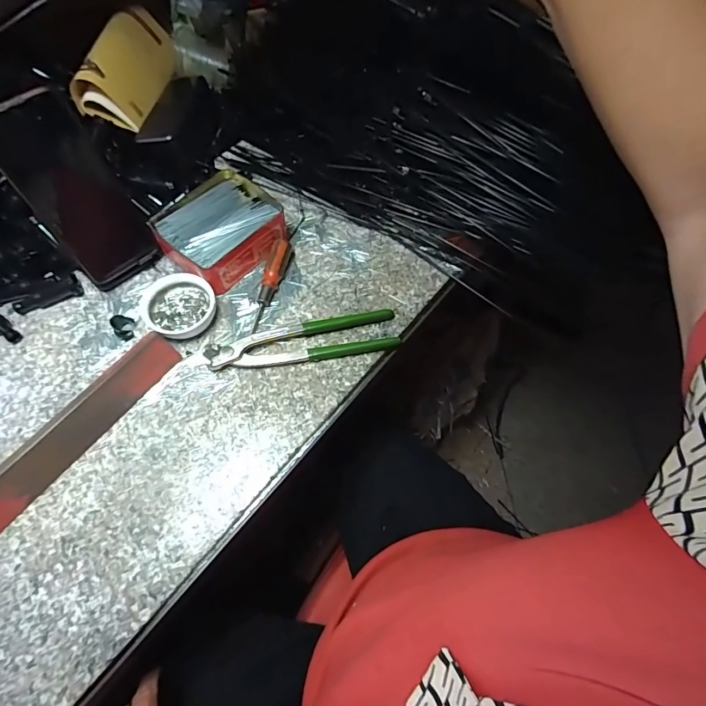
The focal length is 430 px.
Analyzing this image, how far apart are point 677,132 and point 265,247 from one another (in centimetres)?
38.3

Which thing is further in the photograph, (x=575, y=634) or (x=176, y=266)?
(x=176, y=266)

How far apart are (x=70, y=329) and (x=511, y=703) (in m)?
0.495

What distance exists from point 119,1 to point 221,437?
62.0cm

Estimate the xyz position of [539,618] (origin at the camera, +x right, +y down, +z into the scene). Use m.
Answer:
(0.101, 0.143, 0.230)

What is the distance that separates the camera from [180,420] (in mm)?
416

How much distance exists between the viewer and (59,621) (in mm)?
339

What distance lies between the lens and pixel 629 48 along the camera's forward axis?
23.9cm

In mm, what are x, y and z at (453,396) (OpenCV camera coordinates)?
(237, 103, 1004)

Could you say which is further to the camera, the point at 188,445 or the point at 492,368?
the point at 492,368

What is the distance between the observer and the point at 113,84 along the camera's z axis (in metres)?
0.496

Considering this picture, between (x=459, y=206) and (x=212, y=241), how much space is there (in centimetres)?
29.6

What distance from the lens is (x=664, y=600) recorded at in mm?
184

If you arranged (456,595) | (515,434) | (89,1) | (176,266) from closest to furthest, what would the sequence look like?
(456,595), (176,266), (89,1), (515,434)

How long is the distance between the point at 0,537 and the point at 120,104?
1.549 feet

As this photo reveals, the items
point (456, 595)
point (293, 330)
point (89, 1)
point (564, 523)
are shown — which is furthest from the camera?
point (564, 523)

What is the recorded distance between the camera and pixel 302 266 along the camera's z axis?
50.3 cm

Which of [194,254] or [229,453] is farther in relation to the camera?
[194,254]

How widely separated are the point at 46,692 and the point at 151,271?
392 millimetres

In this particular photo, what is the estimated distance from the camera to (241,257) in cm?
46.8

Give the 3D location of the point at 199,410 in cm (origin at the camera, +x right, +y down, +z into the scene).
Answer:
(-15.2, 5.7, 42.0)

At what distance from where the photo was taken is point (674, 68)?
223 mm

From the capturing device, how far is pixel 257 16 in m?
0.583
